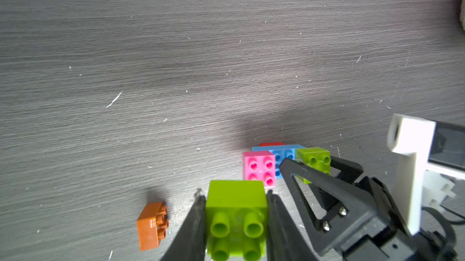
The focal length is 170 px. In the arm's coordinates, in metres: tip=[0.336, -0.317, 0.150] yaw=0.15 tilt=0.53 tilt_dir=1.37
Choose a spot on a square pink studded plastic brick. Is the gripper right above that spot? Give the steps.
Square pink studded plastic brick: pixel (258, 161)
Where the gripper would land: (234, 206)
Error right in the picture ≈ 0.039 m
Error up in the picture ≈ 0.003 m
Picture right, in the arm's axes = (cos(yaw), sin(yaw)) = (cos(0.15), sin(0.15)) = (0.989, 0.149)
Picture up, in the arm's axes = (-sin(yaw), cos(yaw)) = (-0.149, 0.989)
Move = error right · picture right + error up · picture up = 0.039 · (0.989, 0.149) + 0.003 · (-0.149, 0.989) = (0.038, 0.009) m
Goal = tip + move = (0.336, -0.317) + (0.038, 0.009) = (0.374, -0.308) m
Length of the move = √(0.038² + 0.009²) = 0.039 m
Lined up (within 0.02 m)? 0.039 ≥ 0.02, so no
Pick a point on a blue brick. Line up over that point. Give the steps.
Blue brick: pixel (284, 152)
Where the gripper would land: (234, 206)
Error right in the picture ≈ 0.077 m
Error up in the picture ≈ 0.007 m
Picture right, in the arm's axes = (cos(yaw), sin(yaw)) = (cos(0.15), sin(0.15)) = (0.989, 0.149)
Picture up, in the arm's axes = (-sin(yaw), cos(yaw)) = (-0.149, 0.989)
Move = error right · picture right + error up · picture up = 0.077 · (0.989, 0.149) + 0.007 · (-0.149, 0.989) = (0.075, 0.018) m
Goal = tip + move = (0.336, -0.317) + (0.075, 0.018) = (0.411, -0.299) m
Length of the move = √(0.075² + 0.018²) = 0.077 m
Lined up already (within 0.02 m)? 0.077 ≥ 0.02, so no
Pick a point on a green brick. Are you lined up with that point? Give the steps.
Green brick: pixel (235, 203)
Where the gripper would land: (234, 206)
Error right in the picture ≈ -0.003 m
Error up in the picture ≈ 0.009 m
Picture right, in the arm's axes = (cos(yaw), sin(yaw)) = (cos(0.15), sin(0.15)) = (0.989, 0.149)
Picture up, in the arm's axes = (-sin(yaw), cos(yaw)) = (-0.149, 0.989)
Move = error right · picture right + error up · picture up = -0.003 · (0.989, 0.149) + 0.009 · (-0.149, 0.989) = (-0.004, 0.008) m
Goal = tip + move = (0.336, -0.317) + (-0.004, 0.008) = (0.332, -0.309) m
Length of the move = √((-0.004)² + 0.008²) = 0.009 m
Lined up (within 0.02 m)? 0.009 < 0.02, so yes
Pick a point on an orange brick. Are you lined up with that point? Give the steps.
Orange brick: pixel (151, 221)
Where the gripper would land: (234, 206)
Error right in the picture ≈ -0.069 m
Error up in the picture ≈ -0.059 m
Picture right, in the arm's axes = (cos(yaw), sin(yaw)) = (cos(0.15), sin(0.15)) = (0.989, 0.149)
Picture up, in the arm's axes = (-sin(yaw), cos(yaw)) = (-0.149, 0.989)
Move = error right · picture right + error up · picture up = -0.069 · (0.989, 0.149) + (-0.059) · (-0.149, 0.989) = (-0.059, -0.069) m
Goal = tip + move = (0.336, -0.317) + (-0.059, -0.069) = (0.277, -0.386) m
Length of the move = √((-0.059)² + (-0.069)²) = 0.091 m
Lined up (within 0.02 m)? 0.091 ≥ 0.02, so no
